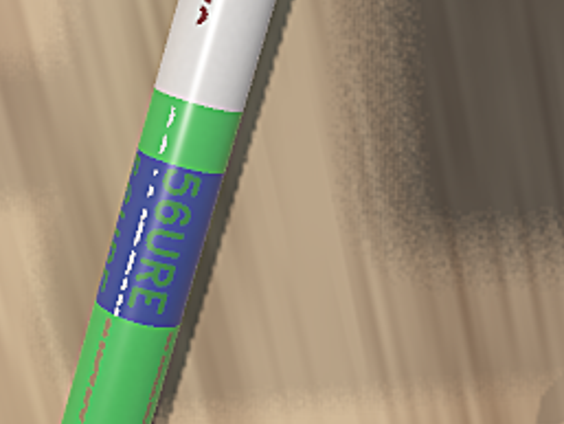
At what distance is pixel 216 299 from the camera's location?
127mm

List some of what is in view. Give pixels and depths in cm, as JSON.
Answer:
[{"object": "pen", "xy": [174, 185], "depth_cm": 11.4}]

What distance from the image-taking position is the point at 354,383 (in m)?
0.133

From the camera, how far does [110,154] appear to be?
121 mm

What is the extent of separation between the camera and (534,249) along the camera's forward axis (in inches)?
5.28
